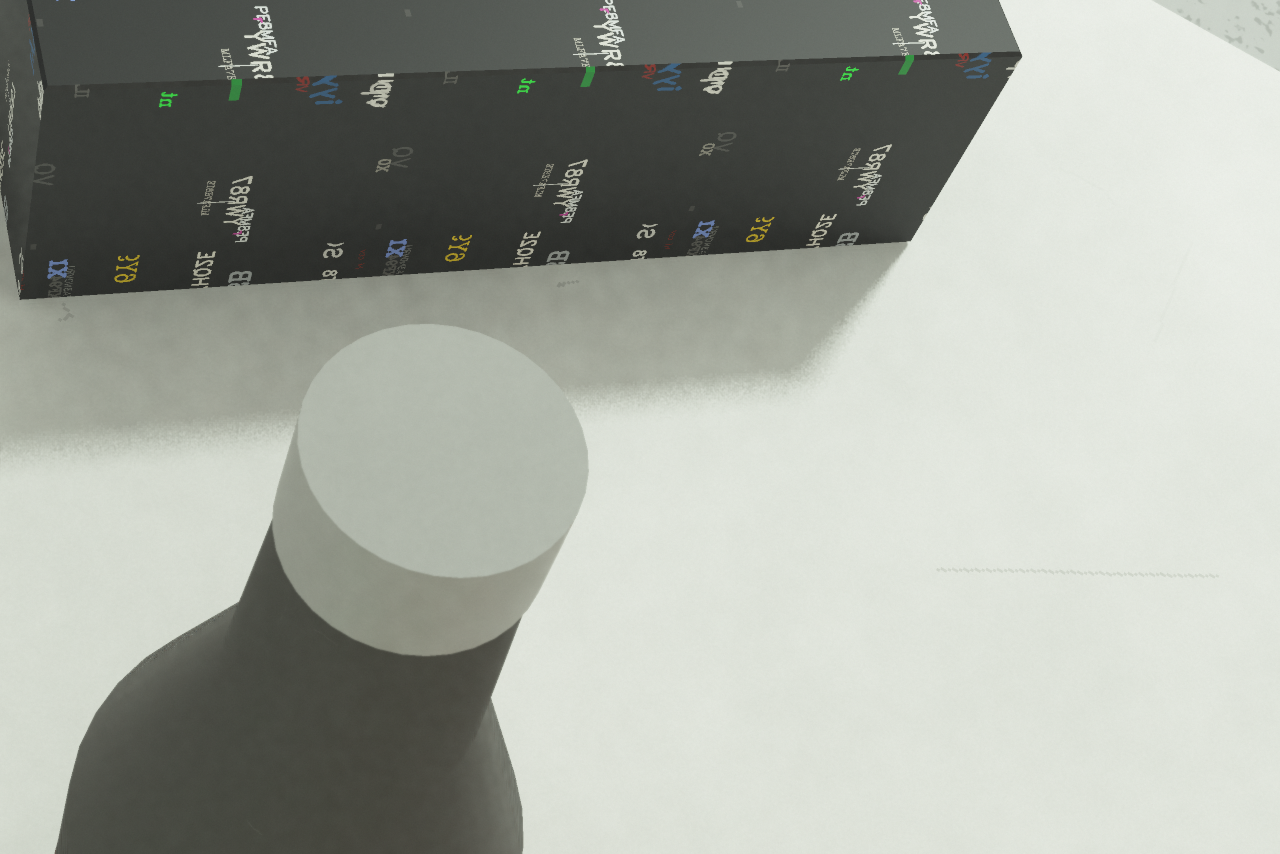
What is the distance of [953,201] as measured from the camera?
0.607m

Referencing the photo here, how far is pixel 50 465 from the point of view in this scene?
19.82 inches

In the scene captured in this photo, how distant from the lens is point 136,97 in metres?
0.474

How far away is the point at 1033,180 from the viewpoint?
61.8 centimetres

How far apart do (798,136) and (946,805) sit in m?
0.146

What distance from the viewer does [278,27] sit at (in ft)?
1.601

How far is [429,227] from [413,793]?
26.2cm

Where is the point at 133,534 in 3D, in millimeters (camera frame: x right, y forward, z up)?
(-101, 500, -21)

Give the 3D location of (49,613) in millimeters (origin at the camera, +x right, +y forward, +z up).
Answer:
(-114, 486, -36)

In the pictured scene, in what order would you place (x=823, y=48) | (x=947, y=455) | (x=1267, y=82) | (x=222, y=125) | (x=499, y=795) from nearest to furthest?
(x=499, y=795) → (x=222, y=125) → (x=823, y=48) → (x=947, y=455) → (x=1267, y=82)

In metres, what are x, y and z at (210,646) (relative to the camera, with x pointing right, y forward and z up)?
(-0.051, 0.299, -0.026)

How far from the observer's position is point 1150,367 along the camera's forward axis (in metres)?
0.596

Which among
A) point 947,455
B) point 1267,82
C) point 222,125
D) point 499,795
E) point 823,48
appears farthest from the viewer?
point 1267,82

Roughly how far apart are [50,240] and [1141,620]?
249 millimetres

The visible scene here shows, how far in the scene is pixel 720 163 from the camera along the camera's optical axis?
546 millimetres

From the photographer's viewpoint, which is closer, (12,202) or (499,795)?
(499,795)

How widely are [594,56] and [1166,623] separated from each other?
180mm

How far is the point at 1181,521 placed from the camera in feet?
1.883

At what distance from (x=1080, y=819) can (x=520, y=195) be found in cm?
17.7

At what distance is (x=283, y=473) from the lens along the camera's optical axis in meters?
0.258

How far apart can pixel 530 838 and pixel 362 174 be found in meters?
0.139

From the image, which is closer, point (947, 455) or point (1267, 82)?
point (947, 455)
